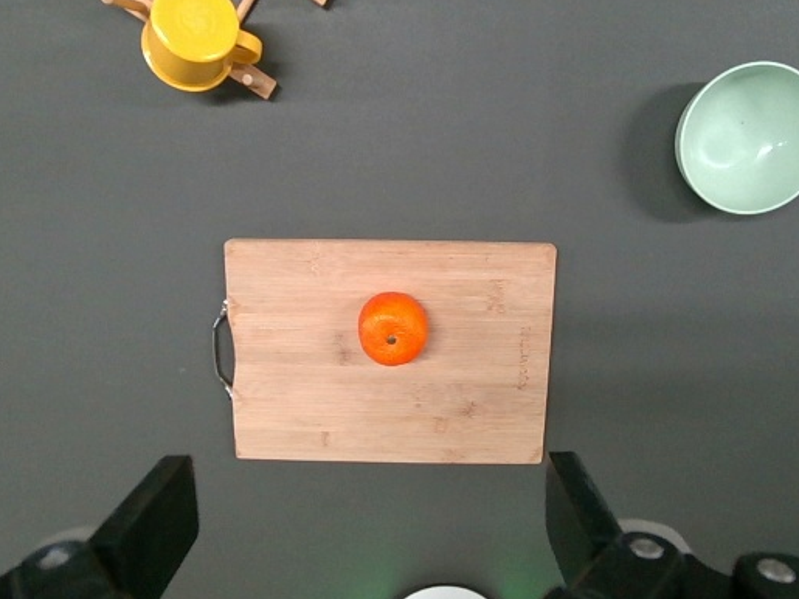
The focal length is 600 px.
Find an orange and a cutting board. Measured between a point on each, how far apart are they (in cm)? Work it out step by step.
Orange: at (391, 320), depth ≈ 55.4 cm
Cutting board: at (311, 399), depth ≈ 63.5 cm
Gap across the image ≈ 12.6 cm
Depth gap = 63.5 - 55.4 = 8.1 cm
Total distance = sqrt(gap across the image^2 + depth gap^2) = sqrt(12.6^2 + 8.1^2) = 15.0 cm
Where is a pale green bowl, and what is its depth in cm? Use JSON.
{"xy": [753, 135], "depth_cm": 57.7}
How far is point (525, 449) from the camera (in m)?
0.642
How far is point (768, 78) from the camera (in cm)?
54.3
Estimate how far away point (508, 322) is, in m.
0.612
